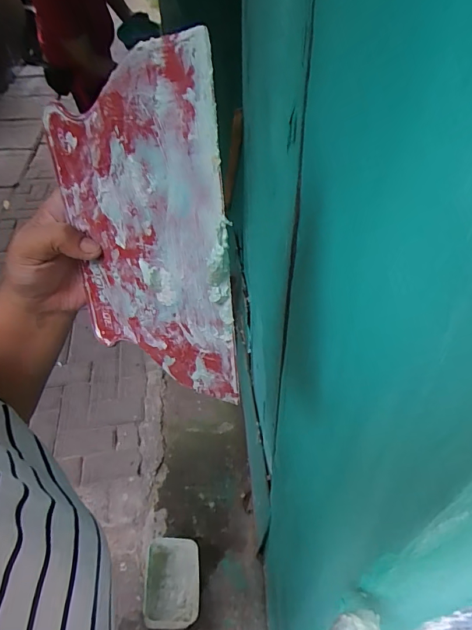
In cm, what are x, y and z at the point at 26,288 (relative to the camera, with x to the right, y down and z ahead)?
(-16.5, -2.1, 31.8)

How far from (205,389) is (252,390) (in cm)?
103.8

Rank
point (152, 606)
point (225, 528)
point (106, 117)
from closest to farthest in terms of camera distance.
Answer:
point (106, 117) → point (152, 606) → point (225, 528)

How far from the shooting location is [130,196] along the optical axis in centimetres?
26.6

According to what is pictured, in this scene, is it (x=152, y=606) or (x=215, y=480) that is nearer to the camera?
(x=152, y=606)

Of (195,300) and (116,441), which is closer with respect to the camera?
(195,300)

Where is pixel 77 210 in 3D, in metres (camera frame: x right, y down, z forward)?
(-0.120, -0.079, 0.306)

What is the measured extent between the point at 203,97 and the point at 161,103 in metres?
0.029

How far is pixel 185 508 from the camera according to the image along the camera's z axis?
1364 millimetres

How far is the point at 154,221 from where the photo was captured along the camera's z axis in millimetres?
262

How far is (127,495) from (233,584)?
450 millimetres

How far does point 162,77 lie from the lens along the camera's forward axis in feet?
0.736

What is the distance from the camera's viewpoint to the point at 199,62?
0.695 ft

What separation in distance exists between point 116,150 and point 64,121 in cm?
5.2

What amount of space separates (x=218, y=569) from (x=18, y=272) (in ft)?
3.983

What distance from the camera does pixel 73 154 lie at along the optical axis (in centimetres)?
28.6

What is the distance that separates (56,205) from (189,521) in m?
1.276

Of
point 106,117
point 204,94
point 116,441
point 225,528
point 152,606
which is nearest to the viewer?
point 204,94

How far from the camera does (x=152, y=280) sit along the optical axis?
27.5 centimetres

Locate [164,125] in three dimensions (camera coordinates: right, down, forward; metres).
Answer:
(-0.042, -0.109, 0.234)

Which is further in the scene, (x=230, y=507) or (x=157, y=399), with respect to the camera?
(x=157, y=399)

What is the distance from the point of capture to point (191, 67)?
0.214 m

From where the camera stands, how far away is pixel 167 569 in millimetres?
1186
